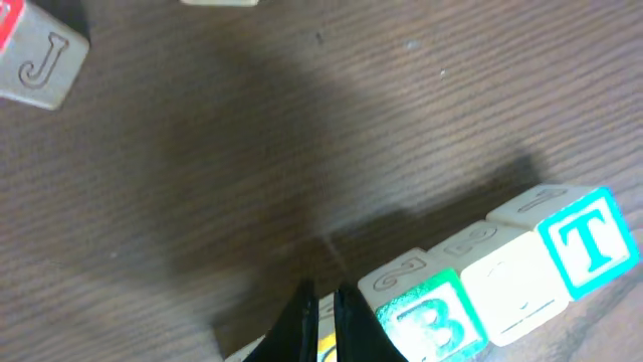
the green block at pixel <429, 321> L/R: right
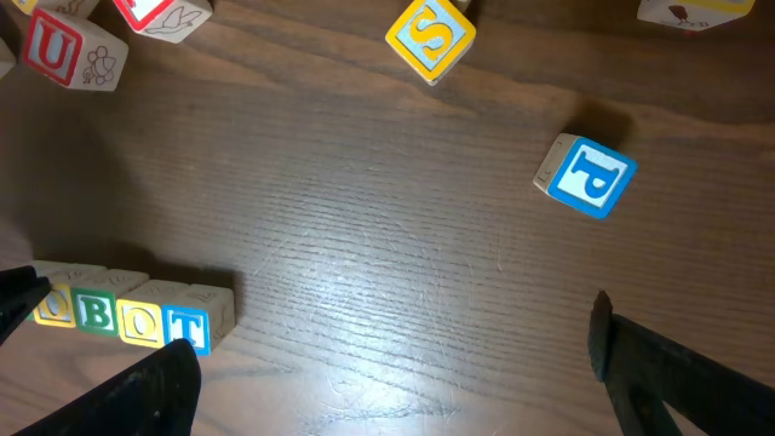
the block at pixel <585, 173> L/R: right
